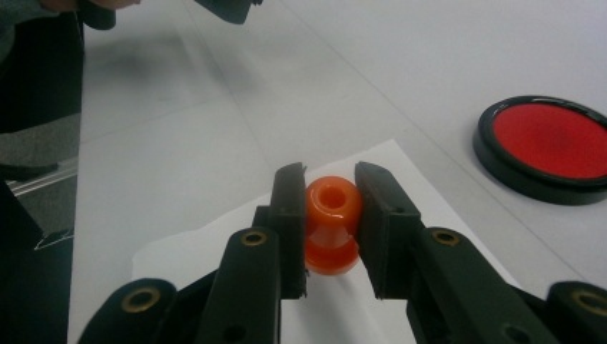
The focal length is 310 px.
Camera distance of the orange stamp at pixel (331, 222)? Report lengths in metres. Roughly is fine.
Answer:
approx. 0.08 metres
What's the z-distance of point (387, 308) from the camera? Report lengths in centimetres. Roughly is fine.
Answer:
approx. 12 centimetres
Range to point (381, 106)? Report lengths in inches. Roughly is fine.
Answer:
approx. 8 inches
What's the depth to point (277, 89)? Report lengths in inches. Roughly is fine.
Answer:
approx. 9 inches
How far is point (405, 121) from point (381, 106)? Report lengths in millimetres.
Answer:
approx. 20 millimetres
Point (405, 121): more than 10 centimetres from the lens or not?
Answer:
yep
